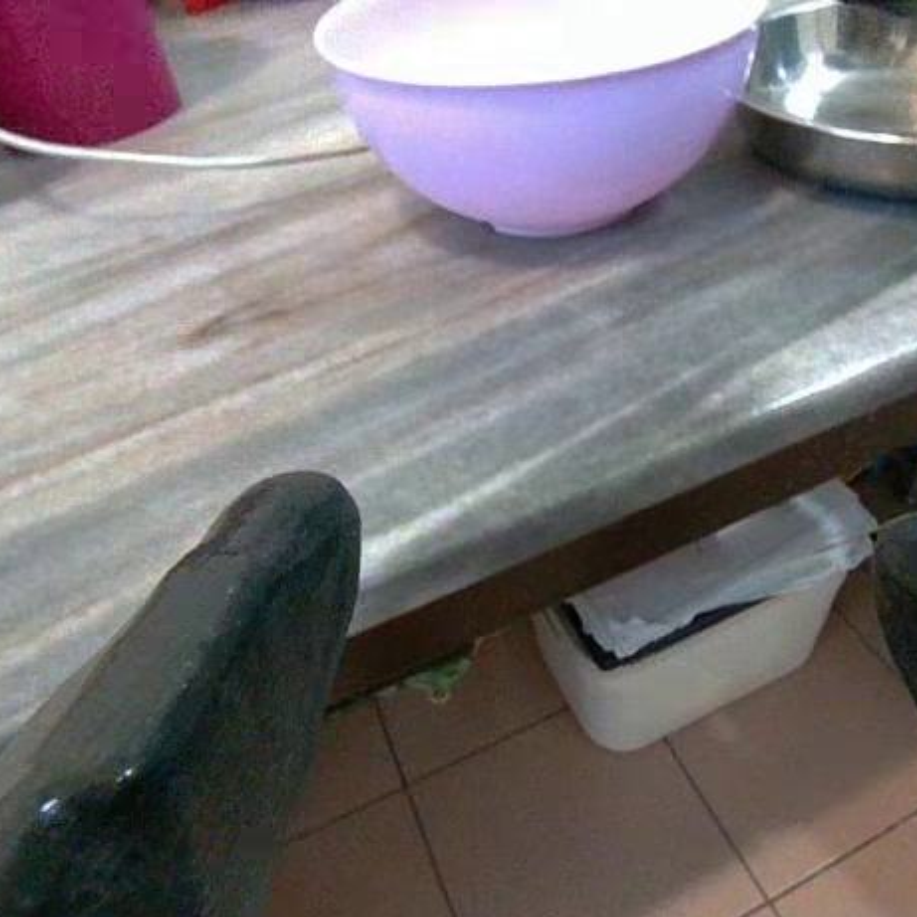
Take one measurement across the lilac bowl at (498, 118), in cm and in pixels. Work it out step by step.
Actual size ≈ 11.7 cm
Opposite edges: (349, 118), (727, 118)
Size in the image = 727 - 349 = 378 px
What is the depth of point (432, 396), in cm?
21.7
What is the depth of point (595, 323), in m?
0.24
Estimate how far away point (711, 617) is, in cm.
73.8
